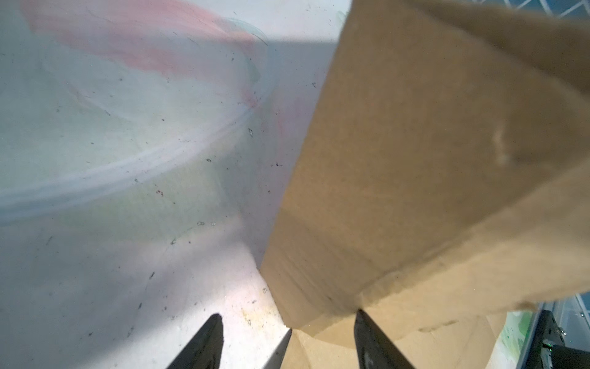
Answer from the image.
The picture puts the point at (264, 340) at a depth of 16 cm.
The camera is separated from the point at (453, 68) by 4 cm.
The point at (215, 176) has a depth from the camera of 17 cm.
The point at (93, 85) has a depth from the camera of 15 cm.
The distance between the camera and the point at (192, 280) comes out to 15 cm.
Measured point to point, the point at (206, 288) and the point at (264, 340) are 6 cm apart.
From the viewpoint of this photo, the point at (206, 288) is 15 cm away.
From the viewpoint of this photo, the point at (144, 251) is 14 cm away.
